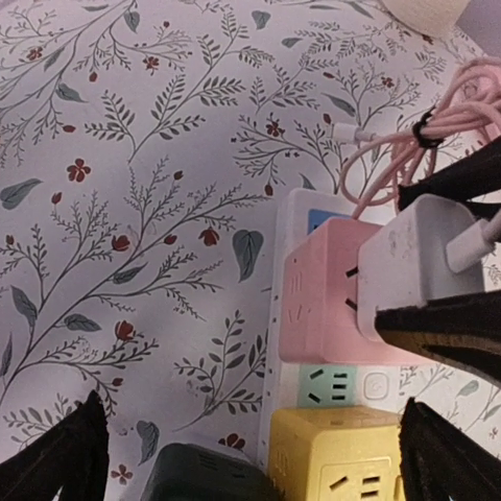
For the TCP to aim directly at the yellow cube seen at (339, 459), the required in-plane correction is 1.3 inches to the right and 1.4 inches down.
The arm brings its fingertips to the plug seen at (423, 261) by translating the gripper 1.9 inches to the right, 1.7 inches up and 0.8 inches forward.
Only counting the approach direction, the yellow cube seen at (339, 459) is forward of the fingertip plane by 0.3 inches.
